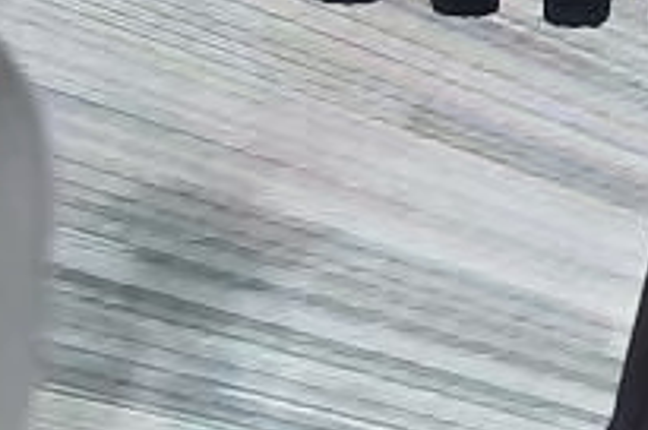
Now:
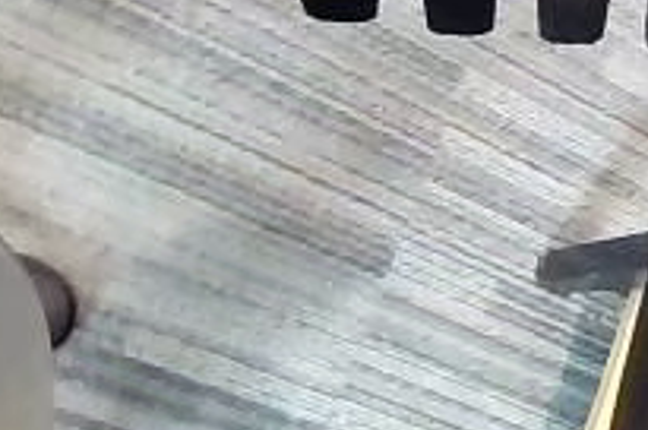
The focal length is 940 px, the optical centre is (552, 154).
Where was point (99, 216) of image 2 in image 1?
[591, 247]
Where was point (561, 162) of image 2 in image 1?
out of view
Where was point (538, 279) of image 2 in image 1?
out of view
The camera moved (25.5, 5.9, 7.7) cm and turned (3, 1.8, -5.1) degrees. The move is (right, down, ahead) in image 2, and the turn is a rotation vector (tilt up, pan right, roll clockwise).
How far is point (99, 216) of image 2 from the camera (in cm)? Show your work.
Match in image 1: (591, 247)
Lens distortion: small
Corrected for the turn = (591, 247) rotated by (-3, -1.8, 5.1) degrees = (551, 299)
Disparity in x = 551 - 99 = 452 px
Pixels from centre = 551 - 552 = -1 px
Depth = (focal length · move right - pixels from centre · move ahead) / disparity = (940 · 25.5 - (-1) · 7.7) / 452 = (23970 - (-7.7)) / 452 = 23977.7 / 452 = 53.0 cm
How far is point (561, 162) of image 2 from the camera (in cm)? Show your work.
Match in image 1: out of view, so can't triangulate
Depth ≈ 65.2 cm
